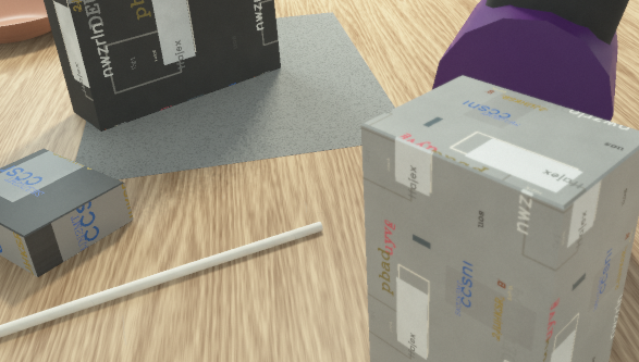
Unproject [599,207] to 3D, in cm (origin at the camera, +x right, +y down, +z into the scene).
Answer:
(9.2, 0.9, 21.8)

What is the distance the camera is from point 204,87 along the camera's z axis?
2.099 feet

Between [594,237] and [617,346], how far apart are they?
0.14 meters

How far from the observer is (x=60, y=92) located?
2.196 feet

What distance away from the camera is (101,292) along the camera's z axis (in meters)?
0.40

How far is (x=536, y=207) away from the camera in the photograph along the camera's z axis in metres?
0.21

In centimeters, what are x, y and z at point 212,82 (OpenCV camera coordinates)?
(-10.0, -9.4, 64.4)

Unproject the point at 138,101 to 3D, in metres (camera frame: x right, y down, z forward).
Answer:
(-0.157, -0.070, 0.602)

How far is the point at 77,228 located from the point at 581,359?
1.018ft

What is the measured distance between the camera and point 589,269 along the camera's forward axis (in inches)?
9.13

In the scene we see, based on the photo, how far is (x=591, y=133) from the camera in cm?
23.6

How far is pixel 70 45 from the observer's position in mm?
565

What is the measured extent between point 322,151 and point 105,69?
0.20 meters

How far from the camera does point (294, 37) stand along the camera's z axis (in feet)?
2.52

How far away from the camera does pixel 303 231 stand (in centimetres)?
43.7
